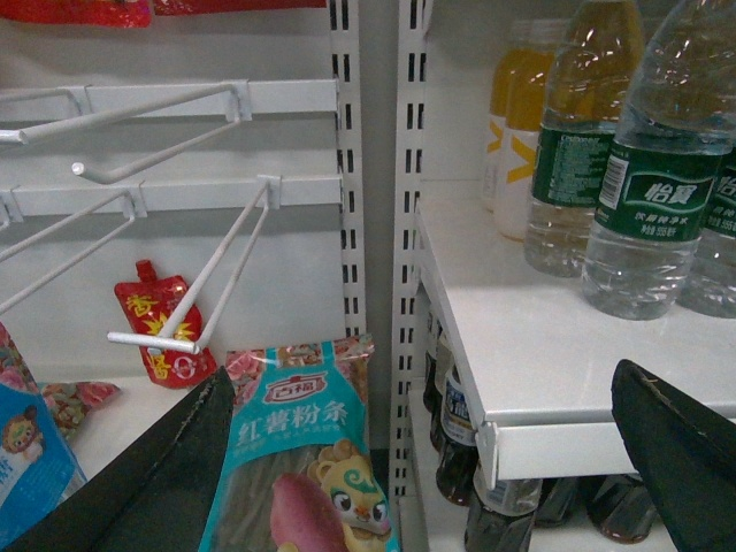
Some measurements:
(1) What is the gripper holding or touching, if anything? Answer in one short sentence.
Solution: The gripper does not appear to be holding anything.
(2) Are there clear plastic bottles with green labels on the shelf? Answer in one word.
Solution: Yes
(3) how far away is the teal snack packet at pixel (305, 460) from the camera in this shot
Report lengths in inches. Just the number.
Solution: 18.2
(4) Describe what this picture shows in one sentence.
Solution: Two dark gripper fingers are in front of white store shelving, with colorful packets and white display hooks on the left and bottled drinks on the right.
(5) Tell me the distance from the viewpoint to the surface at (498, 317). Report lengths in inches. Just the number.
Solution: 13.1
